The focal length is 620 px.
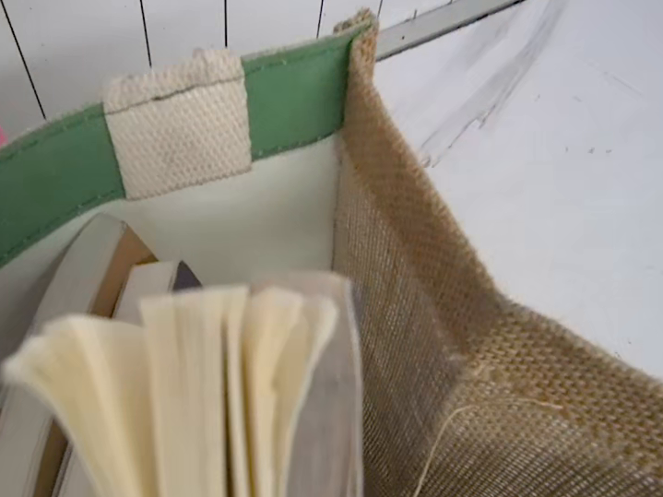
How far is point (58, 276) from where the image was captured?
0.152 m

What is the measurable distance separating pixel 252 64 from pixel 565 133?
38.5cm

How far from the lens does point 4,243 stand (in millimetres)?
147

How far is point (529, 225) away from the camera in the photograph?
45.1cm

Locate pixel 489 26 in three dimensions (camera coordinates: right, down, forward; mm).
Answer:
(118, -155, 537)

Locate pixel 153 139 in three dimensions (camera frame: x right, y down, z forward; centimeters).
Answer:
(-4.5, -2.5, 15.9)

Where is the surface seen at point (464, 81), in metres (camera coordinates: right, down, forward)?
(0.096, -0.111, 0.505)

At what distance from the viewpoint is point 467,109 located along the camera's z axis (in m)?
0.493

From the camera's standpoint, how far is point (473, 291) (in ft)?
0.495

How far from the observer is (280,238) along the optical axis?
19.4 cm

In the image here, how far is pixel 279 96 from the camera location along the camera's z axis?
0.166 m

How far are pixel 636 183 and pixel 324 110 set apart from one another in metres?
0.377

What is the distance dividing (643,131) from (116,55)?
0.377 meters

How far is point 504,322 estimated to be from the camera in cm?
14.6

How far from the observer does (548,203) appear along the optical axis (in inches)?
18.22
